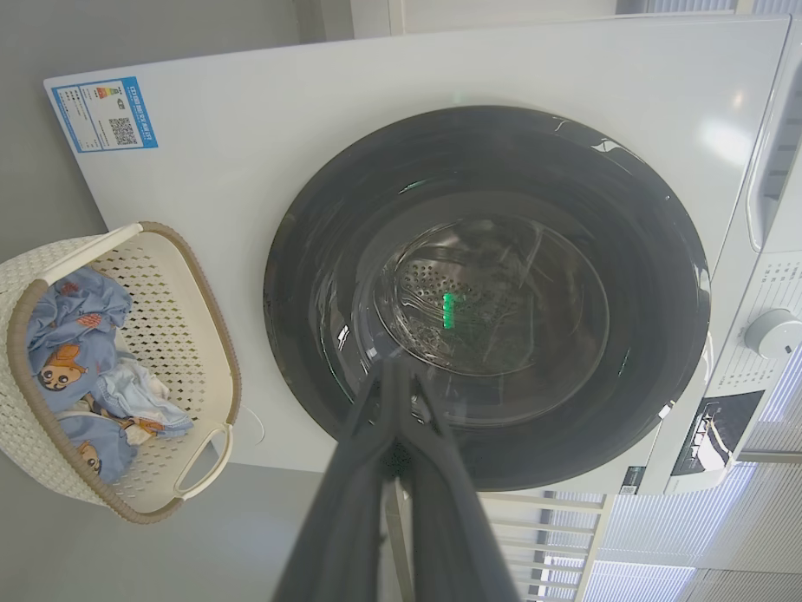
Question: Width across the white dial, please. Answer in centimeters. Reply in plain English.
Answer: Around 5.3 centimetres across.

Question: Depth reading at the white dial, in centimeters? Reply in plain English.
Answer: The depth is 43.0 centimetres.

